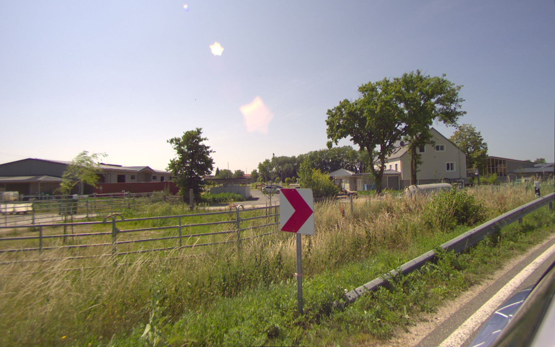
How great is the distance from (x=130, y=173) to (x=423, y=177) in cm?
5807

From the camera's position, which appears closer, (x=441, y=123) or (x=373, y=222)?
(x=373, y=222)

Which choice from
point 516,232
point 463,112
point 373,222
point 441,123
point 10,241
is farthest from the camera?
point 441,123

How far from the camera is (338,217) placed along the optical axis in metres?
10.8

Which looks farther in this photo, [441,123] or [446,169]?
[446,169]

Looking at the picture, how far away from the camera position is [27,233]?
1575 cm

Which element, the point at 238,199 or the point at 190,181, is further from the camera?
the point at 238,199

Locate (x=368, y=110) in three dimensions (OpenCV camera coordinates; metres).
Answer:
(11.29, -6.80, 34.25)

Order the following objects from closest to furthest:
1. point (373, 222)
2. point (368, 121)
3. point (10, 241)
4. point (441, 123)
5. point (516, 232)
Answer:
1. point (516, 232)
2. point (373, 222)
3. point (10, 241)
4. point (368, 121)
5. point (441, 123)

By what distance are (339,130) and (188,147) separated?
63.8 feet

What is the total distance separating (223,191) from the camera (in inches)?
1569

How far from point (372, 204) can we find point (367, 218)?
105 centimetres

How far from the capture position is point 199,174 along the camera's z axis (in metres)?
35.8

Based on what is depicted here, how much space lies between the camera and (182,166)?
1348 inches

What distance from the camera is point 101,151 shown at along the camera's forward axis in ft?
43.2

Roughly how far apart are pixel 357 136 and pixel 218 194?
68.5ft

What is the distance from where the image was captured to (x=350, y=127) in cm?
4038

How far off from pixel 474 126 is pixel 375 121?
171ft

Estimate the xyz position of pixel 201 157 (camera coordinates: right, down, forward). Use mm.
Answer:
(-8745, -1486, 34619)

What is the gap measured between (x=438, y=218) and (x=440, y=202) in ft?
3.79

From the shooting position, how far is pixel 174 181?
33978 millimetres

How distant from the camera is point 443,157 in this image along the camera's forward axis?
4889cm

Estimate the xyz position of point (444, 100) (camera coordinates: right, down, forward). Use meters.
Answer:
(24.17, -9.43, 40.57)
